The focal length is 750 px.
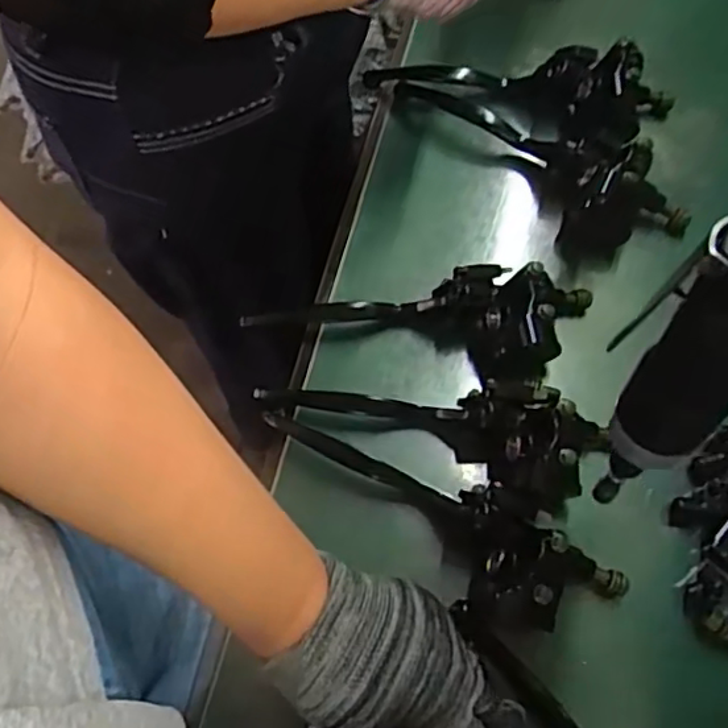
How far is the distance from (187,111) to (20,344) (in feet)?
1.073

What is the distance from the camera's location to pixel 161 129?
54.4 centimetres

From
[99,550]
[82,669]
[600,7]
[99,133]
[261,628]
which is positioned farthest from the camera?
[600,7]

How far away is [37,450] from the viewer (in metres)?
0.286

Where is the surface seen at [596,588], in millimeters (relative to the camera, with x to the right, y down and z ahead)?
(152, 147, 488)

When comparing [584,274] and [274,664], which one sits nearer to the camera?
[274,664]

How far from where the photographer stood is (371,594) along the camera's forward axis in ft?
1.273

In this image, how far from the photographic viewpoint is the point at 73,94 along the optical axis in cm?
53.3

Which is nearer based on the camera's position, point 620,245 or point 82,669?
point 82,669

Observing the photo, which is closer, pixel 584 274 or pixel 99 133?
pixel 99 133

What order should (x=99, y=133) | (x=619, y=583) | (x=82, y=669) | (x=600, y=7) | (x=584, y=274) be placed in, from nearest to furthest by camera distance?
(x=82, y=669)
(x=619, y=583)
(x=99, y=133)
(x=584, y=274)
(x=600, y=7)

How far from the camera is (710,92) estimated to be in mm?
834

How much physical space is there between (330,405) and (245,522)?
0.183 meters

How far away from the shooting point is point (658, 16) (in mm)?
794

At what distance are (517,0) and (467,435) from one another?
0.514 meters

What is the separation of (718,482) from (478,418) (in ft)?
0.547

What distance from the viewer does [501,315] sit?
521 mm

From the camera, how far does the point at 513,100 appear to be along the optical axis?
2.181 feet

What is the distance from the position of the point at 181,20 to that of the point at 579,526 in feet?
1.285

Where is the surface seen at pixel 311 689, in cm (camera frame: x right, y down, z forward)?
(-2.5, 15.7, 36.1)

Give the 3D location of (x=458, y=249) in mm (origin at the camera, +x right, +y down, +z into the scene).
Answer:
(75, -91, 596)

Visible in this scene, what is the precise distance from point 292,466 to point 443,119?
33.7 centimetres

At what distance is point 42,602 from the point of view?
0.290 meters
